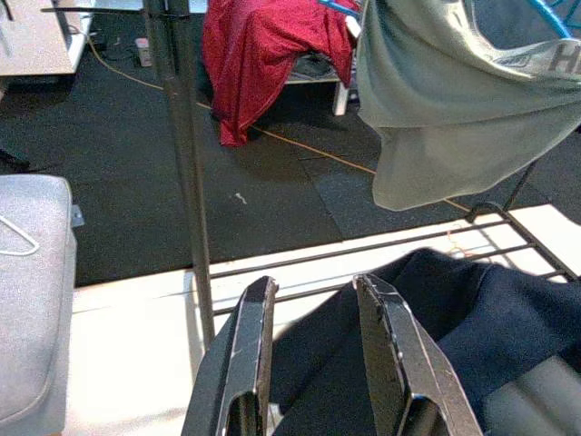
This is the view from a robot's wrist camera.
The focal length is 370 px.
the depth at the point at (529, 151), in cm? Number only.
39.2
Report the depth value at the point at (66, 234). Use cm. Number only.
72.8
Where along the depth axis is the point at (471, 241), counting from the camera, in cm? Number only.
127.3
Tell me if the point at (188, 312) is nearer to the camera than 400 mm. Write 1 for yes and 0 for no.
0
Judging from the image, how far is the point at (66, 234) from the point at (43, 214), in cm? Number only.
5.9
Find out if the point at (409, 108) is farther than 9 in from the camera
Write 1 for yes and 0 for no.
1
